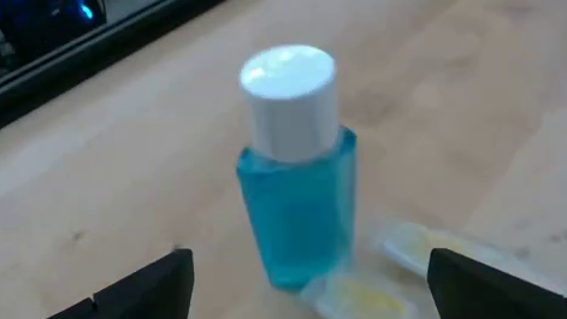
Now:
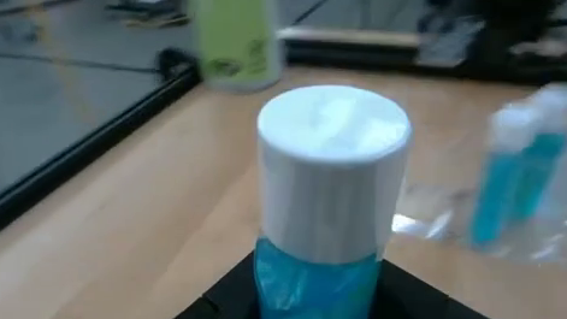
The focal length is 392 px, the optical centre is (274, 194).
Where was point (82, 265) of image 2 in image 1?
[307, 35]
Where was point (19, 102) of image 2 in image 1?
out of view
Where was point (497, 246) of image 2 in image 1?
out of view
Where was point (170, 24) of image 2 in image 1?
out of view
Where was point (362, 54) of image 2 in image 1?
out of view
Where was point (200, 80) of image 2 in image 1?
out of view
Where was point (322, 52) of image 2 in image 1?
out of view
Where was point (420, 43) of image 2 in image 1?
out of view
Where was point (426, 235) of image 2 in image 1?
out of view
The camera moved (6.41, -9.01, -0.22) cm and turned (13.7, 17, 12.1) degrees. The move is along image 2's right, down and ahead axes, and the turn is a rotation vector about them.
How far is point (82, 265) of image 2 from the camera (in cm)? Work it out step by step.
In image 1: (307, 35)
Lens distortion: small
With the camera's turn undone = (307, 35) rotated by (-13.7, -17, -12.1) degrees = (168, 142)
Disparity in y = 142 - 265 = -123 px
Pixels from centre = 142 - 194 = -52 px
Depth = (focal length · move down - pixels from centre · move ahead) / disparity = (392 · (-9.01) - (-52) · (-0.22)) / (-123) = (-3531.92 - 11.44) / (-123) = -3543.36 / (-123) = 28.8 cm
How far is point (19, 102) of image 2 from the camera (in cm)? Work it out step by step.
In image 1: out of view, so can't triangulate
Estimated depth ≈ 272.5 cm
